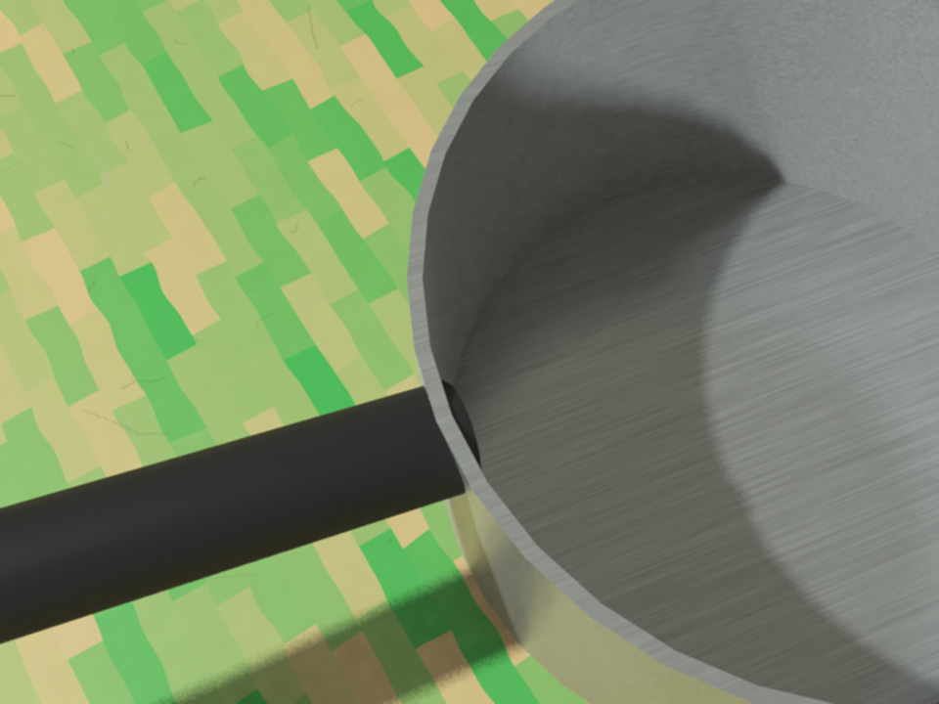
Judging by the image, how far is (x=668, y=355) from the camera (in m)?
0.309

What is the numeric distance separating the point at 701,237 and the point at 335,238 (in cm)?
10.5

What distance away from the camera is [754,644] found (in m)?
0.277

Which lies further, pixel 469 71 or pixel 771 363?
pixel 469 71

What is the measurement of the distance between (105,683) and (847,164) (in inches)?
9.42

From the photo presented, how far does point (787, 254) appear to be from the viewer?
322mm

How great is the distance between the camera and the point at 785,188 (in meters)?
0.331

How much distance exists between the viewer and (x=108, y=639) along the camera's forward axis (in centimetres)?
28.3

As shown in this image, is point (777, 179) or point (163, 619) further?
point (777, 179)

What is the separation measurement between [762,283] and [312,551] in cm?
14.4

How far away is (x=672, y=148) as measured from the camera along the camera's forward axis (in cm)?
31.8

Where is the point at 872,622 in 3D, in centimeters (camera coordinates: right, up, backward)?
(9.9, -6.7, -27.9)

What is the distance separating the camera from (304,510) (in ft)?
0.645

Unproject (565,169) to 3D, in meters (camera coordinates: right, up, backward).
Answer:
(0.026, 0.049, -0.302)

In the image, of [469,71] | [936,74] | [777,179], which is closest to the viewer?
[936,74]

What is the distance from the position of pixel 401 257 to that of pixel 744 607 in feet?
0.440

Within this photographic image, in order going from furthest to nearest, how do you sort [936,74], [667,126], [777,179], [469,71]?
1. [469,71]
2. [777,179]
3. [667,126]
4. [936,74]

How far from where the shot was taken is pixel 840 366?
307 millimetres

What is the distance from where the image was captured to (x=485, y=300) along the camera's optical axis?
31.6 cm

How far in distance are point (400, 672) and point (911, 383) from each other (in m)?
0.155

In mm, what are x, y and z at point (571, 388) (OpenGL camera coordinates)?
(27, -10, -305)

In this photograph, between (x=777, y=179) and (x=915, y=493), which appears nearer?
(x=915, y=493)

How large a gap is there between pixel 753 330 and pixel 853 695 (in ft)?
0.322
